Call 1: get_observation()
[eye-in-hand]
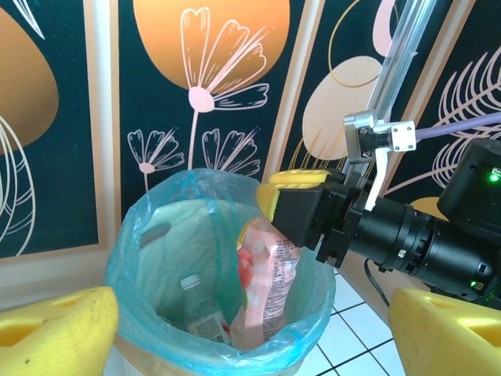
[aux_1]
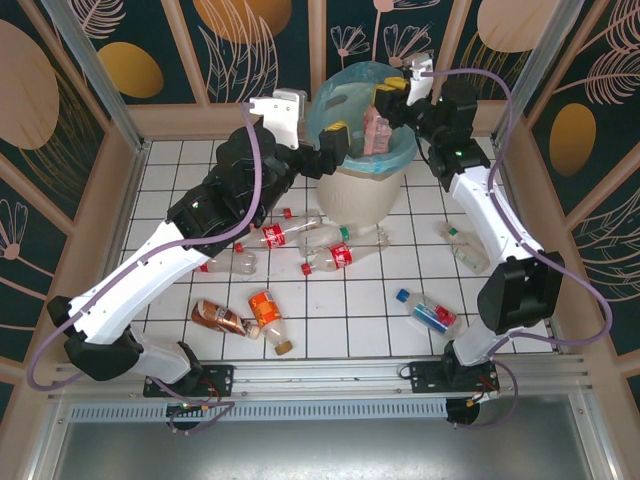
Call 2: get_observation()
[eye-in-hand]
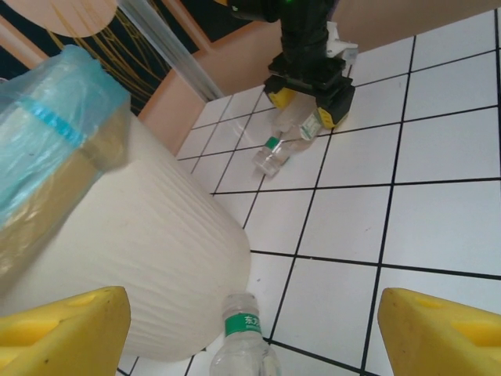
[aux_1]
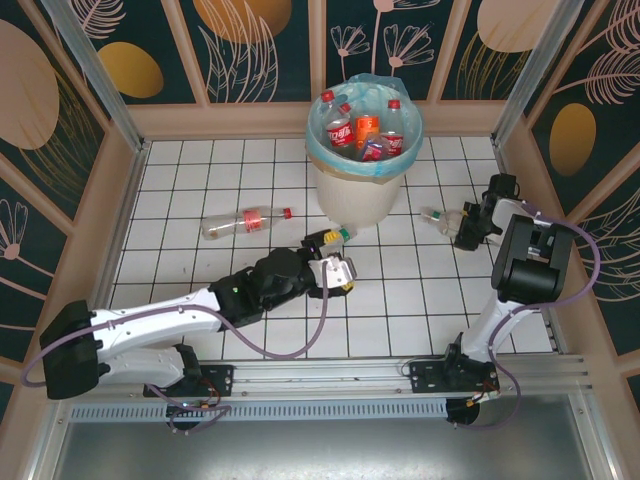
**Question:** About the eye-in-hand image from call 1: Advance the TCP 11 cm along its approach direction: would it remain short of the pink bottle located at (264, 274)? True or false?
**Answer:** True

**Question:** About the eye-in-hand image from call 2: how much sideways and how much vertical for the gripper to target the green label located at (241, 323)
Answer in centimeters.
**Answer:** Translate 1.0 cm to the left and 18.9 cm down.

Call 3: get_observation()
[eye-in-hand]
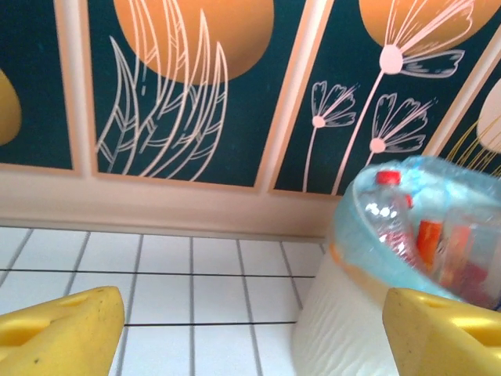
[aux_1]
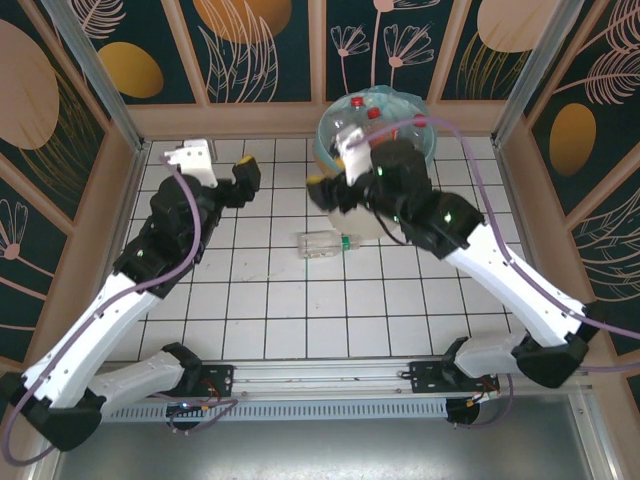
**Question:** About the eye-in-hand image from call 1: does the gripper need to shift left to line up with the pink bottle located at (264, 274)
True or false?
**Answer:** False

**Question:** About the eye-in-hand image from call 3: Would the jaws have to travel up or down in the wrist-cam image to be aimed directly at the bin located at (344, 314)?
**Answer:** Head down to aim at the bin located at (344, 314).

